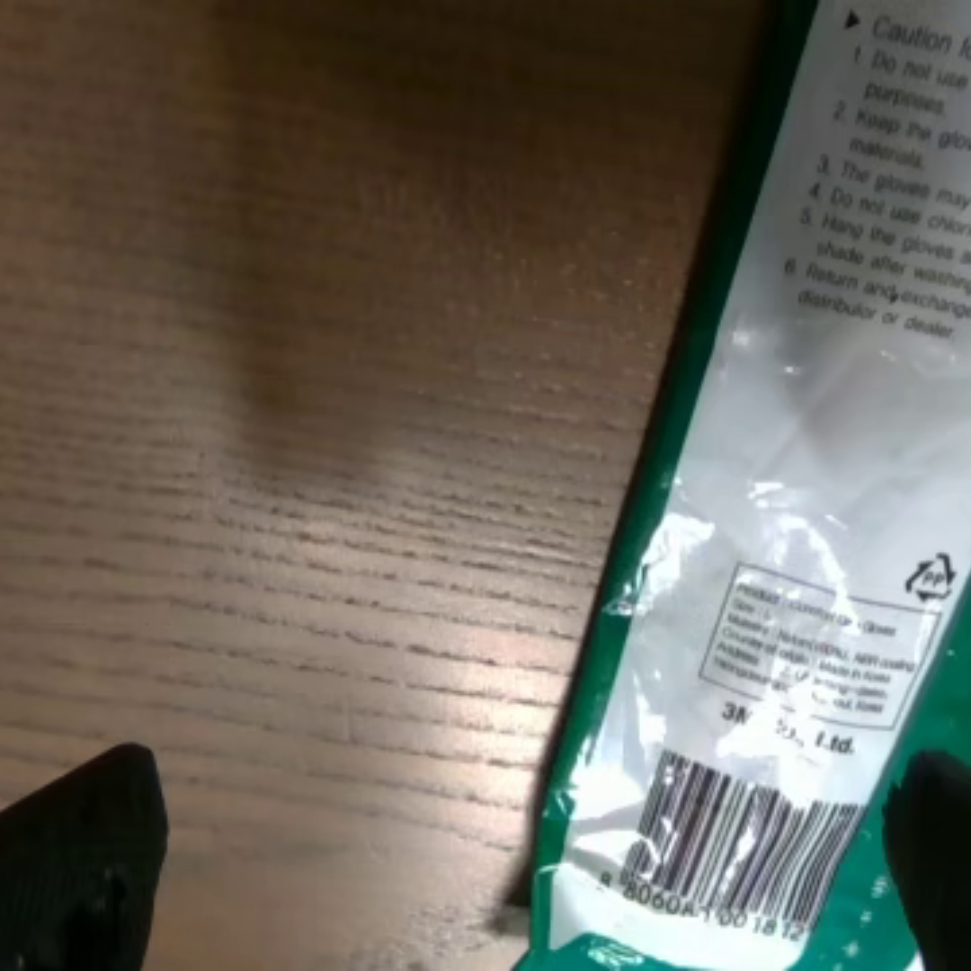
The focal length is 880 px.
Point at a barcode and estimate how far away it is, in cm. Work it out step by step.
Position in the image: (740, 850)
Edge pixels: (643, 817), (832, 872)
Span in the image = sqrt((832 - 643)**2 + (872 - 817)**2) = 197 px
True span ~ 3.5 cm
Depth = focal length * true span / span in the image = 880 * 3.5 / 197 = 15.6 cm
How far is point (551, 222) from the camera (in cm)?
13.0
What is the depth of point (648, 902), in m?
0.157
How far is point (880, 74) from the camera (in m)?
0.115
